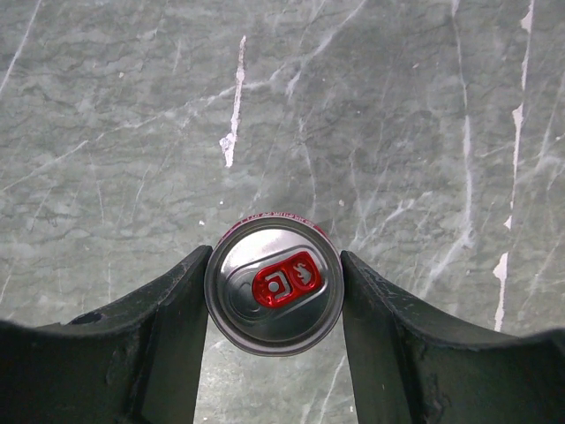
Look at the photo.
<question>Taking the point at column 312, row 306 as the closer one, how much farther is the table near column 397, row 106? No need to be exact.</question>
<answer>6 inches</answer>
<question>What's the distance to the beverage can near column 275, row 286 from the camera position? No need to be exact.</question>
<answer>5 inches</answer>
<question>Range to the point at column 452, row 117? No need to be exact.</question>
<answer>11 inches</answer>
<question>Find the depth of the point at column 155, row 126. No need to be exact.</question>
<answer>11 inches</answer>
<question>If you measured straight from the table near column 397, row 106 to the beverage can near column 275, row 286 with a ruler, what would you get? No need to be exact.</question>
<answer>8 inches</answer>
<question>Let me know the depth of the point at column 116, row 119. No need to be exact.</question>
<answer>11 inches</answer>
